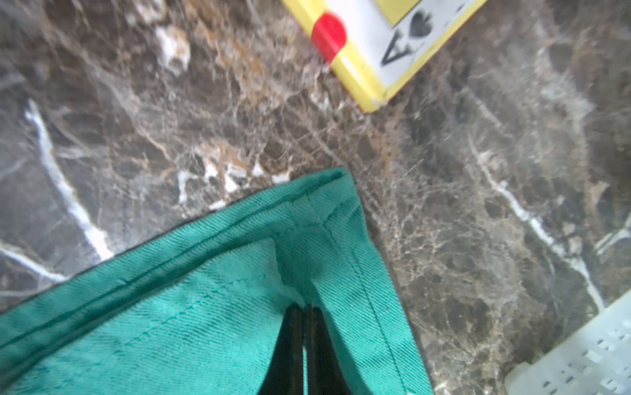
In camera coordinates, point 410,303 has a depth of 13 centimetres.
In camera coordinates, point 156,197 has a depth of 10 centimetres.
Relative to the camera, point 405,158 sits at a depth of 12 centimetres.
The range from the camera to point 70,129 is 9 centimetres.
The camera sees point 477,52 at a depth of 12 centimetres.
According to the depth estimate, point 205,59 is 9 centimetres from the camera.
